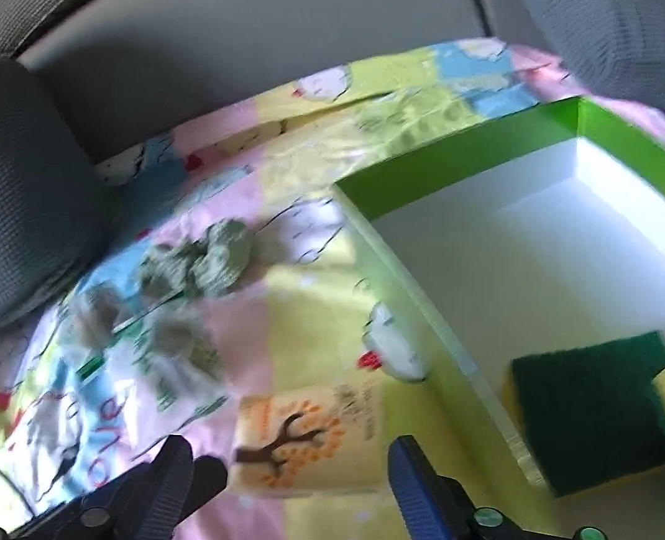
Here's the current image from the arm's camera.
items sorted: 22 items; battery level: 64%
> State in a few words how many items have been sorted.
22 items
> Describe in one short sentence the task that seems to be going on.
A gripper seems to be picking up small items from a patterned cloth, perhaps to put them in the open box.
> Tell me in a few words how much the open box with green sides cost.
Can't tell from the photo.
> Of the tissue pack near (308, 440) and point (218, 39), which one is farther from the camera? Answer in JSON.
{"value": "point (218, 39)"}
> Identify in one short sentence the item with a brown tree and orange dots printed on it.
It looks like a small packet, possibly a pack of tissues.
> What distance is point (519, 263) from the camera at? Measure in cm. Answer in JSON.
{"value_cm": 20.9}
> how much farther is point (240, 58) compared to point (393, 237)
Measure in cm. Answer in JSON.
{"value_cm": 21.9}
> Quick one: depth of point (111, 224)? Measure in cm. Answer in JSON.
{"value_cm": 43.1}
